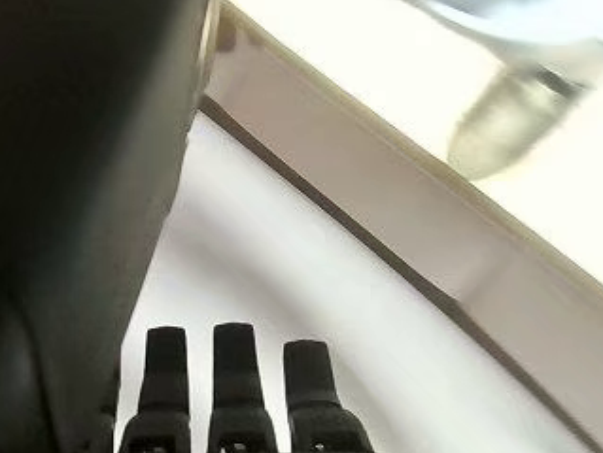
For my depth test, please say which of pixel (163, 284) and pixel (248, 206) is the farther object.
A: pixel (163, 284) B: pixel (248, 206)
B
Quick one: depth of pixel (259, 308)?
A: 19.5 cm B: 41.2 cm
B
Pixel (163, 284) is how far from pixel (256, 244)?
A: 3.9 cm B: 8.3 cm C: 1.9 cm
B
